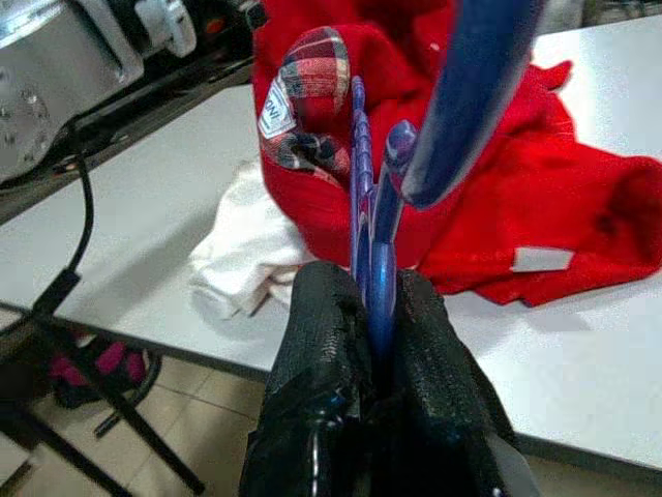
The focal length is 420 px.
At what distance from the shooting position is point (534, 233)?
0.238 m

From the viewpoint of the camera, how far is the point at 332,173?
0.210 metres

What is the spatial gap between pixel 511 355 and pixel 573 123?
28.0cm

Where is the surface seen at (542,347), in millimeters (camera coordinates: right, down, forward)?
(110, 52, 218)

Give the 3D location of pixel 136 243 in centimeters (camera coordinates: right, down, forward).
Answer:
(-20.6, -0.3, 44.3)

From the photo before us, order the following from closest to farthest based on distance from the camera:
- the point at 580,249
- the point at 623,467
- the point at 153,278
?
1. the point at 623,467
2. the point at 580,249
3. the point at 153,278

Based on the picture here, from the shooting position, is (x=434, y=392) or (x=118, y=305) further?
(x=118, y=305)

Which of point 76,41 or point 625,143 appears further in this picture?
point 625,143

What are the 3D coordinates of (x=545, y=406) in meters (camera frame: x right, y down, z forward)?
(0.099, 0.074, 0.194)

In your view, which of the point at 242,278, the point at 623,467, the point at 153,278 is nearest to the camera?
the point at 623,467

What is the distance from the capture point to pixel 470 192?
262mm

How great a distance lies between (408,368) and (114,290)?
37.7 cm

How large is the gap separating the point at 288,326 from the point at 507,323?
196mm

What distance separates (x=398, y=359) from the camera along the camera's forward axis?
0.067 m

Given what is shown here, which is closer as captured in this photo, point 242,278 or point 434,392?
point 434,392

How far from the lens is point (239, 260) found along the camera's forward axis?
30.3 centimetres

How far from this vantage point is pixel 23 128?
0.198 metres

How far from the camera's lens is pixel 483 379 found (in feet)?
0.214

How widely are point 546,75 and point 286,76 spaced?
0.429 meters

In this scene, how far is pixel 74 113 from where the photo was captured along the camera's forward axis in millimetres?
214

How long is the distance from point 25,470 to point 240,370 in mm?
1268

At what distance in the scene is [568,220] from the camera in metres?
0.239

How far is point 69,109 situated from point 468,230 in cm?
22.5
